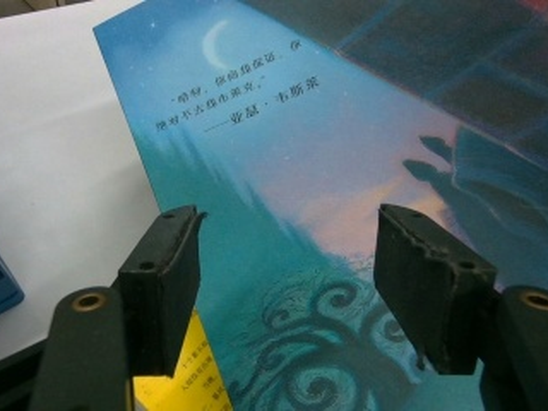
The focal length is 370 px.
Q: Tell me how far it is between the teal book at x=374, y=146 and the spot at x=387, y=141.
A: around 6 mm
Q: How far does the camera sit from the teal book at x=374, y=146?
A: around 151 mm
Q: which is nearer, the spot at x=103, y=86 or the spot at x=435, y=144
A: the spot at x=435, y=144
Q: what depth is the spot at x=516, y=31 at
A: around 141 mm
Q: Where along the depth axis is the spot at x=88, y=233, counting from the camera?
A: around 192 mm
